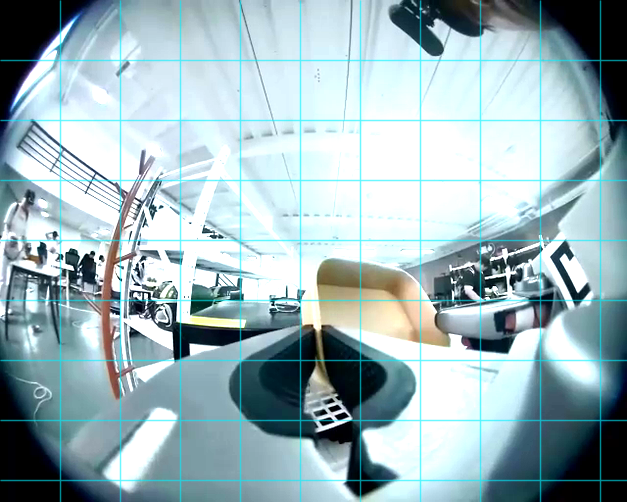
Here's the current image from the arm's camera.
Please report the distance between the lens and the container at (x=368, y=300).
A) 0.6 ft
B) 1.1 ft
A

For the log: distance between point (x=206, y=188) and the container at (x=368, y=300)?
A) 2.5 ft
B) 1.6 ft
A

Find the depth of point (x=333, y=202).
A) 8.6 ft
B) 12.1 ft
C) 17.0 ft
A

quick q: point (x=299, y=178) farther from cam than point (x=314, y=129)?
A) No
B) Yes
B

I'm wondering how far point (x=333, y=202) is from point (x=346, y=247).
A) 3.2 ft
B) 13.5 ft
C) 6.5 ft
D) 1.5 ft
C

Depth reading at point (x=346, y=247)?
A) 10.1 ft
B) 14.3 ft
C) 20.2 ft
B

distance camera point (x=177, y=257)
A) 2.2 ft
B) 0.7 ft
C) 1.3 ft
A

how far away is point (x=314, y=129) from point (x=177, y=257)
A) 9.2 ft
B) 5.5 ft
B

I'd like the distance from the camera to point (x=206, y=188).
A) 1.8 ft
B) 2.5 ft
A

